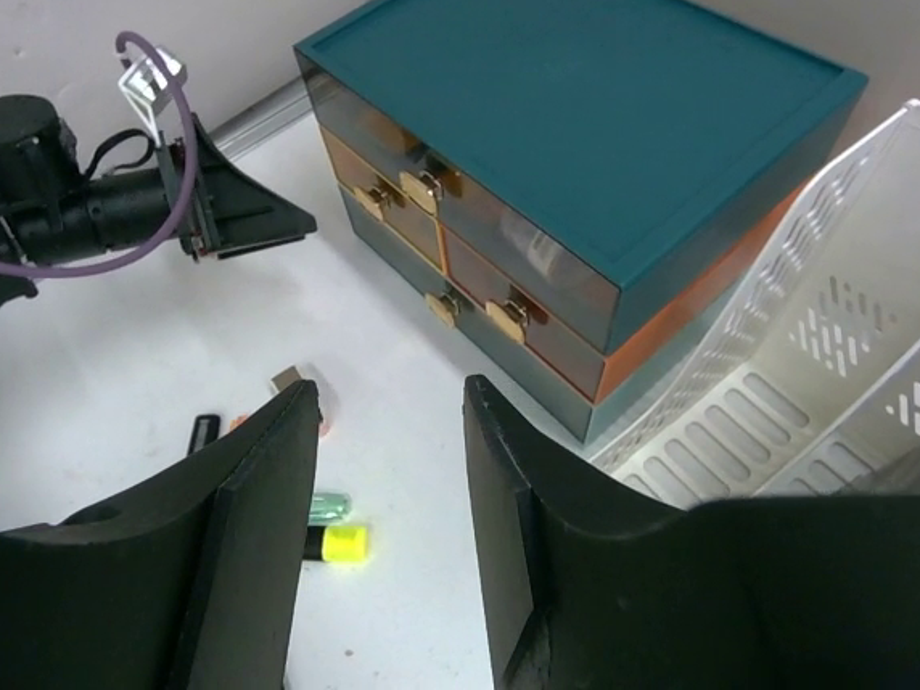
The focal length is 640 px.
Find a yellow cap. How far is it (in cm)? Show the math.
Location: (343, 544)
Opposite edges: (322, 543), (367, 543)
Apparent size = 367 − 322 = 45 px
Physical size ≈ 3.5 cm
Depth = focal length × physical size / apparent size = 640 × 3.5 / 45 = 49.8 cm
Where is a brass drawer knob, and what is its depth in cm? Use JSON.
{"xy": [509, 316], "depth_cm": 45.5}
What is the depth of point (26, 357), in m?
0.653
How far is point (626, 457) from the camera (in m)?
0.501
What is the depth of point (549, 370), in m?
0.483
